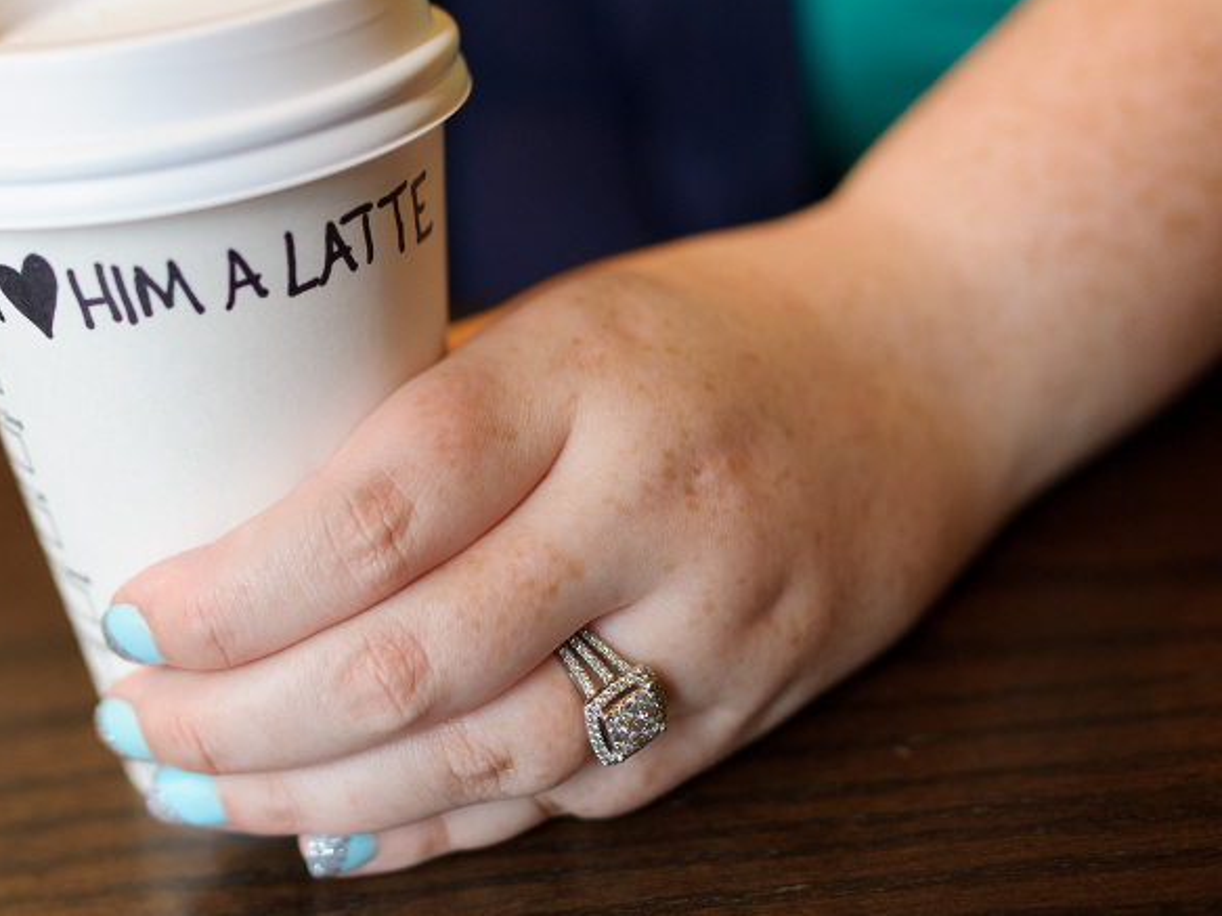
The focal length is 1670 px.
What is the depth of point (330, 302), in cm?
25.6
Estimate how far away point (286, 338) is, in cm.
25.5
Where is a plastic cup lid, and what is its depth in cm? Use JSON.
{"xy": [160, 80], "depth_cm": 23.5}
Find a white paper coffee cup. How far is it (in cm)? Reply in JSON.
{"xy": [179, 225], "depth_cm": 24.1}
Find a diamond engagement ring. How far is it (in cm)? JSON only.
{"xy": [615, 696], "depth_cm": 26.8}
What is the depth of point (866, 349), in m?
0.32
